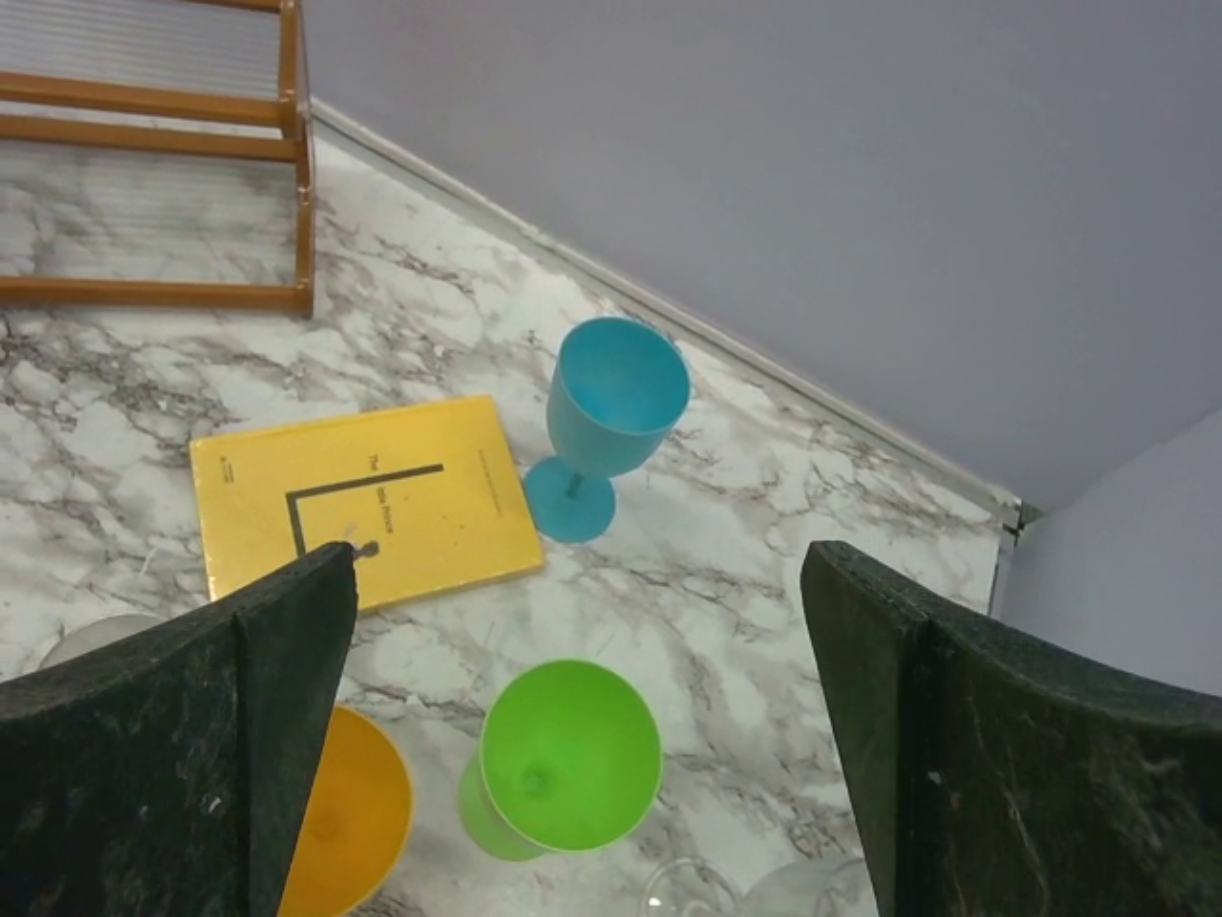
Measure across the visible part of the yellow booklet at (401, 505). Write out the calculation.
True size: about 21.4 cm
Endpoints: (203, 536), (520, 487)
Apparent size = sqrt((520 - 203)^2 + (536 - 487)^2) = 321 px
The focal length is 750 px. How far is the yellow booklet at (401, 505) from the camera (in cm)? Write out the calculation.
Distance from the camera = focal length * true size / apparent size = 750 * 21.4 / 321 = 50.0 cm
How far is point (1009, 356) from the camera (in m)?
0.615
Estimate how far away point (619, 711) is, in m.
0.366
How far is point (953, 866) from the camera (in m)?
0.087
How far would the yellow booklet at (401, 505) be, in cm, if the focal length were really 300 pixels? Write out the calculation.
Distance from the camera = focal length * true size / apparent size = 300 * 21.4 / 321 = 20.0 cm
